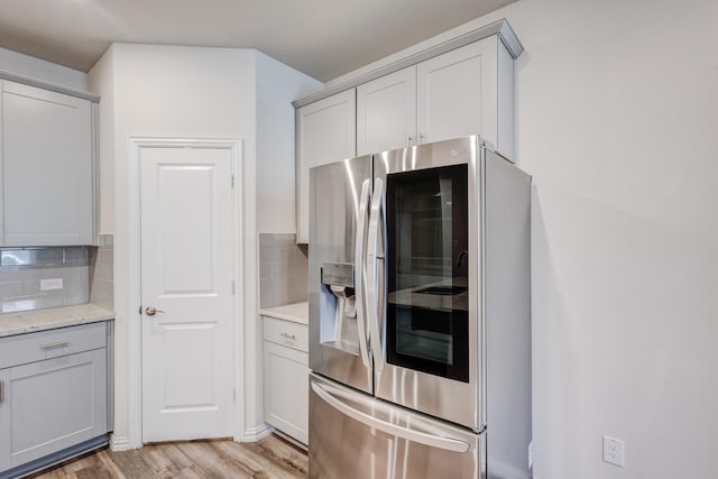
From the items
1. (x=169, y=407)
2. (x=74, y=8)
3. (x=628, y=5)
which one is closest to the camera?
(x=628, y=5)

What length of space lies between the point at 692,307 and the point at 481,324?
0.99m

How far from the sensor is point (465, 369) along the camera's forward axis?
1.35 metres

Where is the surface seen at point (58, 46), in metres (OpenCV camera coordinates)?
(-2.08, -1.34, 2.56)

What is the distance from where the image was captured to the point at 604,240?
176 centimetres

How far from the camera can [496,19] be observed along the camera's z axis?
2.12m

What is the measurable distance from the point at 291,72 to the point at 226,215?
1.26 metres

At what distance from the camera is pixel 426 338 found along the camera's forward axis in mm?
1486

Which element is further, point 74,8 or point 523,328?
point 74,8

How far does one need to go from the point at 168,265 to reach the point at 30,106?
1.37 meters

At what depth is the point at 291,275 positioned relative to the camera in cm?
286

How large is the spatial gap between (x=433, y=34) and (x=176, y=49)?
1759mm

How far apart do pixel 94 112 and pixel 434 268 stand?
277 centimetres

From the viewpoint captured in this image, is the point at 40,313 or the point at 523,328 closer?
the point at 523,328

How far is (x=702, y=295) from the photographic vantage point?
1541 millimetres

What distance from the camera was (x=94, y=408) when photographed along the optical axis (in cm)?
244

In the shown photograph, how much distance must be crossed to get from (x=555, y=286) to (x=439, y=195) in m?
0.93

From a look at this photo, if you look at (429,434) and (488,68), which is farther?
(488,68)

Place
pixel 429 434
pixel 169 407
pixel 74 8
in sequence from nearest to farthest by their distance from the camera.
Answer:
pixel 429 434 → pixel 74 8 → pixel 169 407

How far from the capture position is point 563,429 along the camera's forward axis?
6.13ft

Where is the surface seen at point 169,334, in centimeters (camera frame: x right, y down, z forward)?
(-130, 66, 254)

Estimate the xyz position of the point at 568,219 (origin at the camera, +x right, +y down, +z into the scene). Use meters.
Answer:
(1.06, -0.10, 1.86)

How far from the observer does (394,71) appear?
223 centimetres
